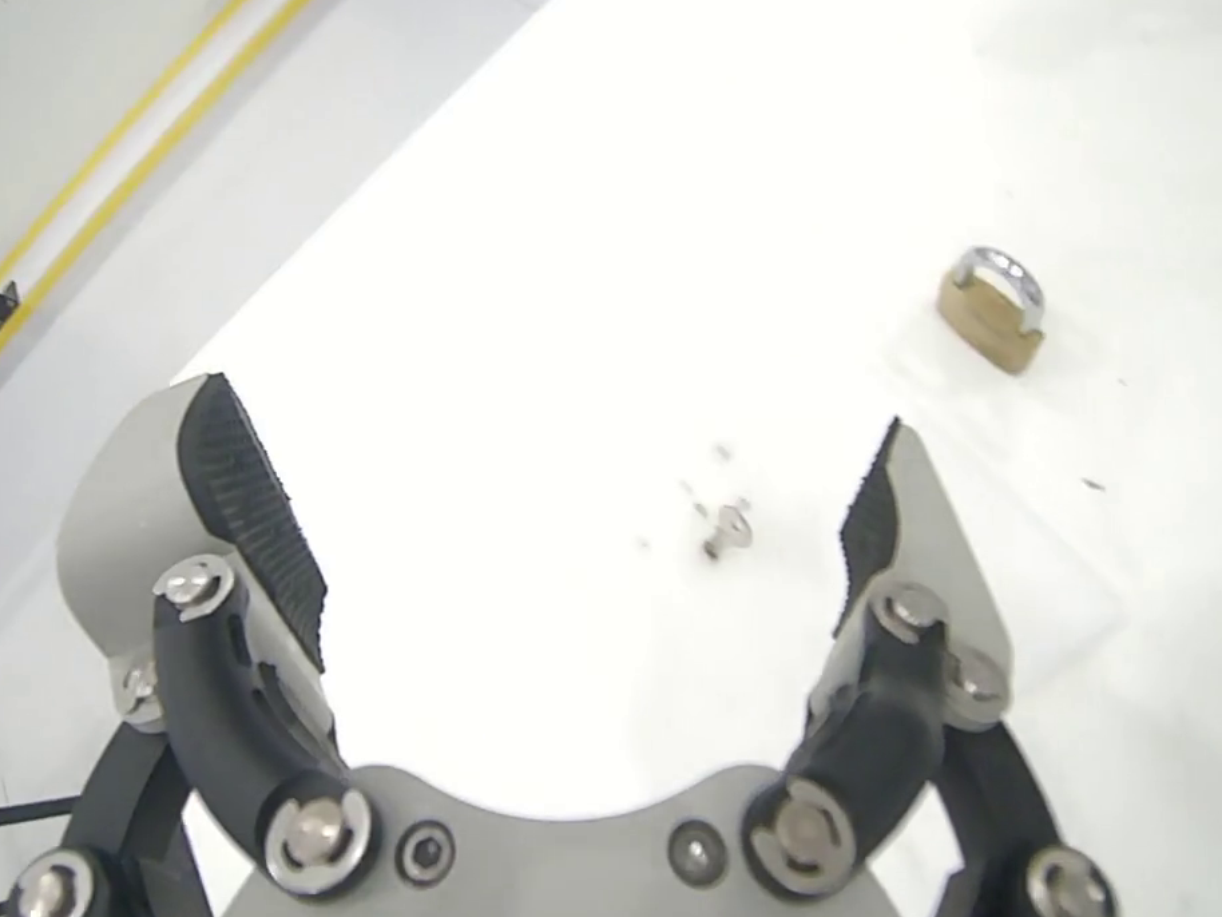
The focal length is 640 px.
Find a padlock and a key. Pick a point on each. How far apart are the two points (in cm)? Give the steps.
Padlock: pixel (988, 309), depth ≈ 25.1 cm
Key: pixel (725, 534), depth ≈ 29.4 cm
Offset across the image ≈ 13.8 cm
Depth offset = 29.4 − 25.1 = 4.3 cm
Total distance = √(offset across the image² + depth offset²) = √(13.8² + 4.3²) = 14.5 cm
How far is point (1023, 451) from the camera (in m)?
0.26
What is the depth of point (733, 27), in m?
0.38
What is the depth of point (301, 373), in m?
0.44
